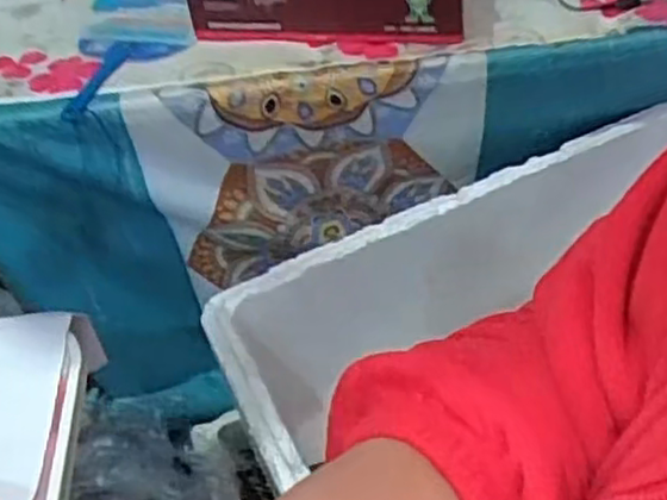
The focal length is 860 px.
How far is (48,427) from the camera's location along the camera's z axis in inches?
19.48

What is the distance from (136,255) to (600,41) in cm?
49.1

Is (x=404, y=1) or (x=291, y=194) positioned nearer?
(x=404, y=1)

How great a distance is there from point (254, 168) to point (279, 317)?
0.463 feet

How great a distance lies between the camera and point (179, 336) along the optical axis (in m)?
0.970

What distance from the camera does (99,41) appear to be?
2.671ft

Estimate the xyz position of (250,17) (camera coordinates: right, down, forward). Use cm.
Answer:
(-7.4, -20.9, 78.6)

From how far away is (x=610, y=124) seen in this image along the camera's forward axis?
846 millimetres

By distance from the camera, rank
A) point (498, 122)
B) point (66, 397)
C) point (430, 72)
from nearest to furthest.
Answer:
point (66, 397) → point (430, 72) → point (498, 122)

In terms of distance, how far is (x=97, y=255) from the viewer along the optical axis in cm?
86.2

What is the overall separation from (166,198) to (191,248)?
88mm

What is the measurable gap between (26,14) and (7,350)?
1.393 feet

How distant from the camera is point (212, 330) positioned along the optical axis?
2.407ft

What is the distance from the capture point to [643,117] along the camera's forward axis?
2.765 ft

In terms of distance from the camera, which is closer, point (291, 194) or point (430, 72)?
point (430, 72)

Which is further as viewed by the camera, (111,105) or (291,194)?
(291,194)

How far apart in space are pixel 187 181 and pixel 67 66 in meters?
0.142

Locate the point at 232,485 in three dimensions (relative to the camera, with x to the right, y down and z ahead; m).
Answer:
(-0.098, 0.231, 0.851)

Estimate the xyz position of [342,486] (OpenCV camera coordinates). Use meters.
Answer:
(0.003, 0.077, 0.279)

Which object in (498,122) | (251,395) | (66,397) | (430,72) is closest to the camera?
(66,397)

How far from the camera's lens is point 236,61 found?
0.770 metres

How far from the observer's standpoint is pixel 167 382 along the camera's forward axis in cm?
98.7

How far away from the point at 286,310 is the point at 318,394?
12.4 centimetres
